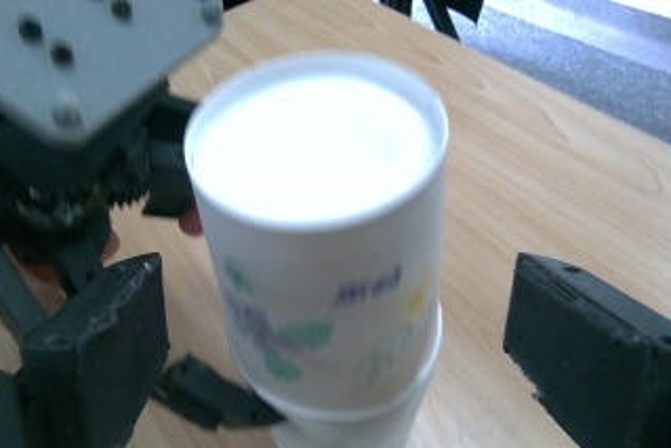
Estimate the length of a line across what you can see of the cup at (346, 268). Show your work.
Real span: about 4.5 cm
Endpoints: (215, 268), (438, 268)
Apparent span = 438 - 215 = 223 px
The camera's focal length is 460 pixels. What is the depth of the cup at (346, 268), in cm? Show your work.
Distance = focal length * real span / apparent span = 460 * 4.5 / 223 = 9.3 cm
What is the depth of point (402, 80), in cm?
9.0
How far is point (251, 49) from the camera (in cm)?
46.7
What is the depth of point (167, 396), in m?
0.130
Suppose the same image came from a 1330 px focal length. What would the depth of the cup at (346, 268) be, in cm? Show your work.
Distance = focal length * real span / apparent span = 1330 * 4.5 / 223 = 26.8 cm
